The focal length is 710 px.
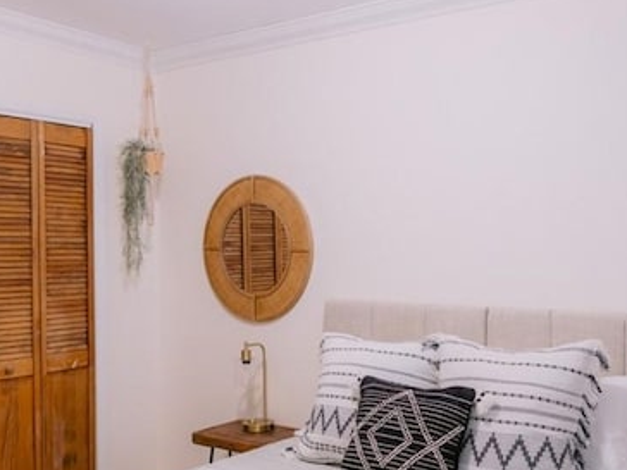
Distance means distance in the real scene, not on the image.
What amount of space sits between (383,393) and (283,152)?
1471 millimetres

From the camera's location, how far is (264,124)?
11.5 feet

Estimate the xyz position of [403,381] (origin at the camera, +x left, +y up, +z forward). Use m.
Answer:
(-0.32, -0.51, 2.45)

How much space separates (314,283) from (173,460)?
1.38m

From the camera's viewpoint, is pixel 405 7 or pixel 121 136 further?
pixel 121 136

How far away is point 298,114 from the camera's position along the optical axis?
3.36 metres

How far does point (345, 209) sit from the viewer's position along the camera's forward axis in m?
3.19

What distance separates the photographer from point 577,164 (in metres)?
2.54

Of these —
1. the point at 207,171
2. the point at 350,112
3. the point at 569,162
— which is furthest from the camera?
the point at 207,171

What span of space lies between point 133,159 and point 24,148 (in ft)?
1.81

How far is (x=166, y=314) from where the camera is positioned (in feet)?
12.9

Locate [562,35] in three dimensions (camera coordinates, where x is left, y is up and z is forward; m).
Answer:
(-0.91, 0.73, 2.58)

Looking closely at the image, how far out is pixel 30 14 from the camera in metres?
3.31

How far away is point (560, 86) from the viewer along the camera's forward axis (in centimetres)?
258

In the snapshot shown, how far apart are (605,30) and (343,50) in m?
1.15

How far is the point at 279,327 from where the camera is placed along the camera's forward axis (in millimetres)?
3425

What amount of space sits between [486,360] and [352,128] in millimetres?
1294

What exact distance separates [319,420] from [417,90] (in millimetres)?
1396

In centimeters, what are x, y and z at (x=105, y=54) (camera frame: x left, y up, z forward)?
(103, 90, 372)

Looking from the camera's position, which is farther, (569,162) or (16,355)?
(16,355)

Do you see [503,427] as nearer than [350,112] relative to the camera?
Yes

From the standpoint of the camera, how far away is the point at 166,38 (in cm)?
364

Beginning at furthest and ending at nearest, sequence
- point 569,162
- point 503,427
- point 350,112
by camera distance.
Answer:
point 350,112
point 569,162
point 503,427
